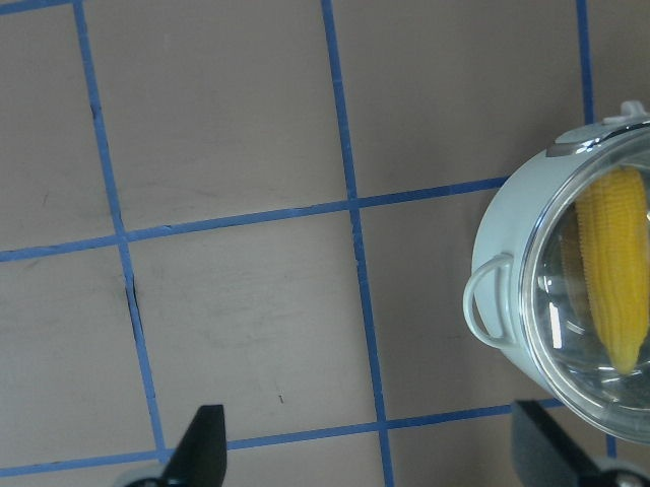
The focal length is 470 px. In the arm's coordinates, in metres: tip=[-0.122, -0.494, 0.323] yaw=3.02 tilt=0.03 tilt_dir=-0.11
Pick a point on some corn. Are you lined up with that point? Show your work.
Corn: pixel (612, 223)
Spot straight below the gripper: (348, 267)
Error right in the image ≈ 0.212 m
Error up in the image ≈ 0.049 m
Image right, in the arm's axes = (cos(yaw), sin(yaw)) = (cos(3.02), sin(3.02)) = (-0.993, 0.121)
Image up, in the arm's axes = (-sin(yaw), cos(yaw)) = (-0.121, -0.993)
Move = error right × image right + error up × image up = 0.212 × (-0.993, 0.121) + 0.049 × (-0.121, -0.993) = (-0.216, -0.023) m
Target = tip + move = (-0.122, -0.494) + (-0.216, -0.023) = (-0.338, -0.517) m
Length of the move = √((-0.216)² + (-0.023)²) = 0.217 m
Lined up (within 0.02 m)? 0.217 ≥ 0.02, so no
